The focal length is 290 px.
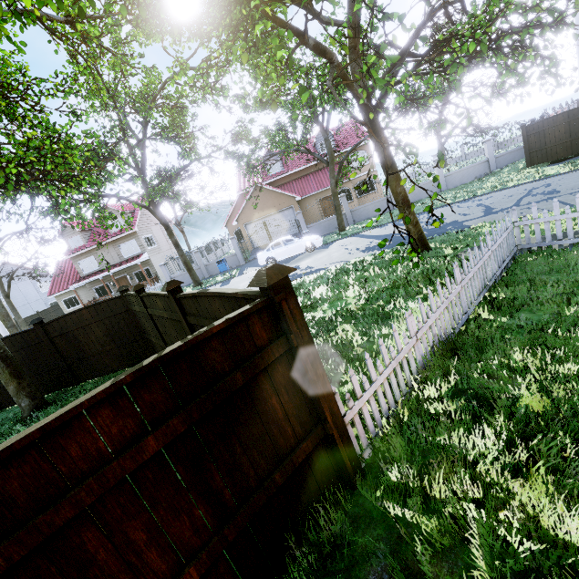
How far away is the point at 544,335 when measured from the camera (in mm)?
4182

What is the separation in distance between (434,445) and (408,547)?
0.96m

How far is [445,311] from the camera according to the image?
4726mm

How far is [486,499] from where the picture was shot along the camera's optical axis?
100 inches

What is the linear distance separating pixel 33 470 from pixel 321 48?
719 centimetres

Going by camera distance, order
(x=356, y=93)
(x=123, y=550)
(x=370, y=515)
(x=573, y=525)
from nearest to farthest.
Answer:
1. (x=123, y=550)
2. (x=573, y=525)
3. (x=370, y=515)
4. (x=356, y=93)

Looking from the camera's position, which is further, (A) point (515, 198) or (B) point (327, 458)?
(A) point (515, 198)

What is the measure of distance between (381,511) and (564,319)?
397 centimetres

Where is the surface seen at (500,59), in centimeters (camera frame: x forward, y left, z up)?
(606, -439, 479)

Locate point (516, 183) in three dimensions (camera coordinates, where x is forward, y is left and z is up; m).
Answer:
(15.62, -12.19, 5.68)

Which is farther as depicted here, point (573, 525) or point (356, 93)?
point (356, 93)

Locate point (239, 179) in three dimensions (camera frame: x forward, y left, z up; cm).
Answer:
(3468, 595, 1312)

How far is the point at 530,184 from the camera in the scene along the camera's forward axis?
14.5m

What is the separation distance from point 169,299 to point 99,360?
6.57 m

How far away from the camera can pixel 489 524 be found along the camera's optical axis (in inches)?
91.9

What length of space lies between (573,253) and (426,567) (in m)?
7.02

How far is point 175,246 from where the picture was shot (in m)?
21.8

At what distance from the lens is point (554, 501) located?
221cm

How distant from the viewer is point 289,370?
8.89 ft

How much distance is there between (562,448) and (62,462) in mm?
3987

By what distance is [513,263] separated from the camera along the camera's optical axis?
259 inches

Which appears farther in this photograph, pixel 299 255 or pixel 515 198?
pixel 299 255

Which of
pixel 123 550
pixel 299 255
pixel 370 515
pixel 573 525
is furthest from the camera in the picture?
pixel 299 255
